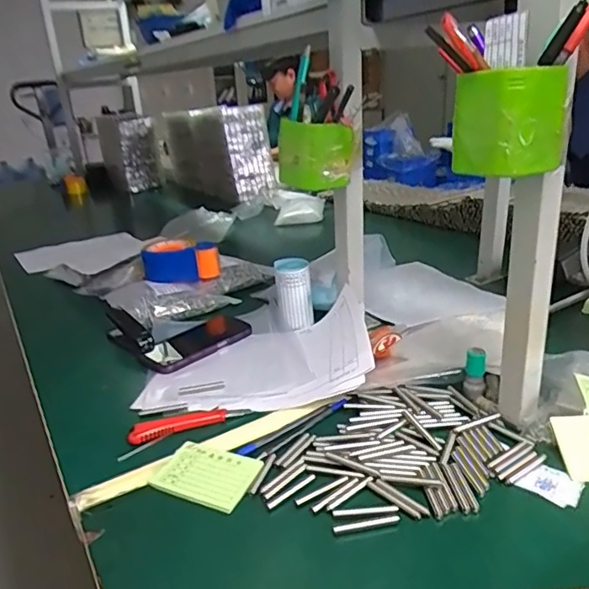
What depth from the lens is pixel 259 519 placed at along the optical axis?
492mm

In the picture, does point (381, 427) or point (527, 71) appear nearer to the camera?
point (527, 71)

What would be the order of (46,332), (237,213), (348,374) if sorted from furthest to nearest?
(237,213) > (46,332) > (348,374)

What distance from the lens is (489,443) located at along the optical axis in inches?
21.88

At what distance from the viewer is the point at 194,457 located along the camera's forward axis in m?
0.57

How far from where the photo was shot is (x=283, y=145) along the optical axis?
69.4cm

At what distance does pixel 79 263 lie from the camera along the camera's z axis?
1.49 metres

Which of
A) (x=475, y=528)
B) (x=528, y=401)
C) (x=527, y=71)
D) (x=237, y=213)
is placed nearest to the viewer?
(x=527, y=71)

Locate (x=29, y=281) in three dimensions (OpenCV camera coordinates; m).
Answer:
(-0.632, -0.031, 1.282)

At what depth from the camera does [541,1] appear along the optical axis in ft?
1.44

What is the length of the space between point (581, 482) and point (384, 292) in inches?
18.69

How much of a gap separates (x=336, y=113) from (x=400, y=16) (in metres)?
0.20

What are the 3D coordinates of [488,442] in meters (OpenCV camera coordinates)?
(0.202, 0.154, 0.559)

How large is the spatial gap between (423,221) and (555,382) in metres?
0.87

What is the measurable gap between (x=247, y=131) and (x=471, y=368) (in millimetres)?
1422

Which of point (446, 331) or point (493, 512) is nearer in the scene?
point (493, 512)

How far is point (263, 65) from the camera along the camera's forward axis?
266.3cm

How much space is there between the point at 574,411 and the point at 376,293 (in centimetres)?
41.2

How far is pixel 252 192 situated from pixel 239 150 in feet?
0.50

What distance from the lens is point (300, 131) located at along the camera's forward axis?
67.6cm

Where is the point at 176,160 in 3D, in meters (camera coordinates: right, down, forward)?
(-0.501, -0.569, 2.276)

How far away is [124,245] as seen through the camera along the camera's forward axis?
4.670 feet

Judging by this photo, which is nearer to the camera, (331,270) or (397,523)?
(397,523)
